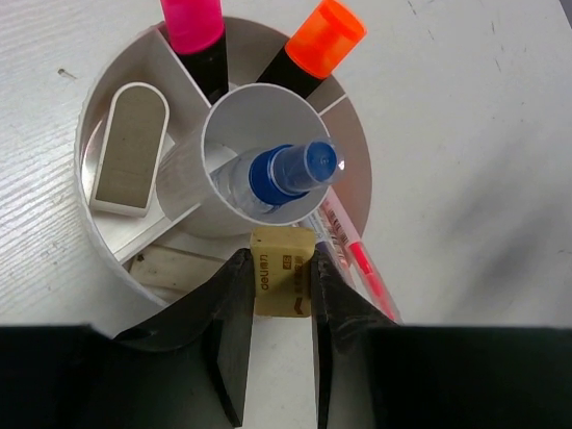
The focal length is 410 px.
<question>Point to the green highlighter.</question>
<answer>not in frame</answer>
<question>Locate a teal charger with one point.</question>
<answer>no teal charger visible</answer>
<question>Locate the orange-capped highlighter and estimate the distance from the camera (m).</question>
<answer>321,42, 0.19 m</answer>
